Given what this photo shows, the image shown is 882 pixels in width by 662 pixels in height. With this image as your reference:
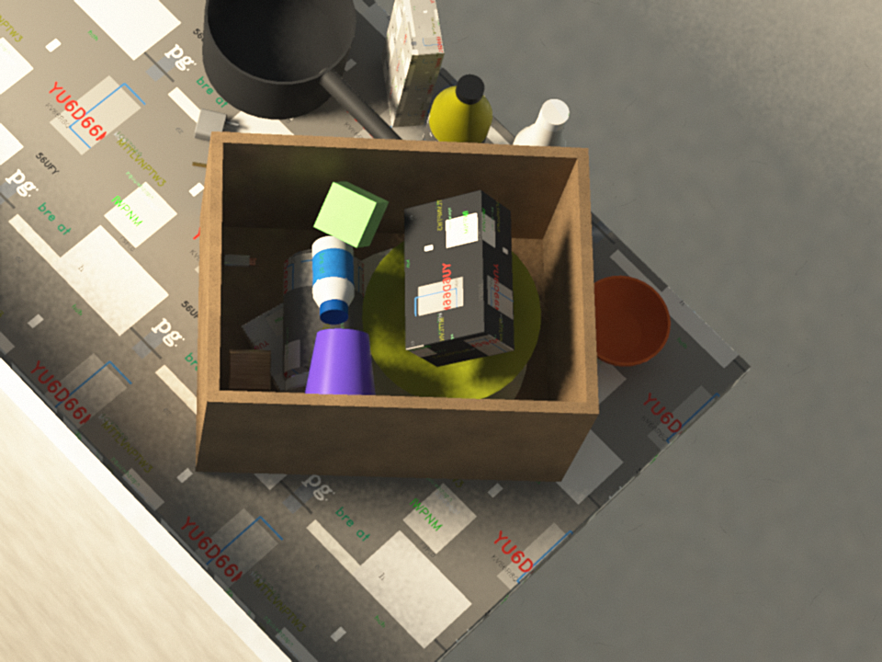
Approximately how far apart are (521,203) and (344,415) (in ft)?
1.203

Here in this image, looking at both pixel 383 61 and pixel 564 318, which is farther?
pixel 383 61

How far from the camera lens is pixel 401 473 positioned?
2.966 m

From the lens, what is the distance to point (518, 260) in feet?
9.649

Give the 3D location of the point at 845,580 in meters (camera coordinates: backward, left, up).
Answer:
(-3.925, -0.580, -0.358)

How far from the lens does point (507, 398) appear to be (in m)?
3.010

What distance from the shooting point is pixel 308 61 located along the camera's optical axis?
314.4cm

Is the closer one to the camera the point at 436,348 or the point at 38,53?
the point at 436,348

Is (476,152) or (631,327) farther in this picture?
(631,327)

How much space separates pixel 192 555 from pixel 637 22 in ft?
5.170

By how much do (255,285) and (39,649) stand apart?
25.03 inches

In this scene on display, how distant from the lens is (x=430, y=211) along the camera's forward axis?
2880mm

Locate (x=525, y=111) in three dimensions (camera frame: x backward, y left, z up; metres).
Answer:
(-4.133, -0.127, 0.331)

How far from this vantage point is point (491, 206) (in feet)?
9.407

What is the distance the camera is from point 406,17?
9.779 feet

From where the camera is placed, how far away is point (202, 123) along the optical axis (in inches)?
121.25

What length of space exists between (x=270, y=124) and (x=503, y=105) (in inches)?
41.91

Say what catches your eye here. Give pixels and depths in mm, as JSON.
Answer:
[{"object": "bottle", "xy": [333, 279], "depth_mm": 2850}]
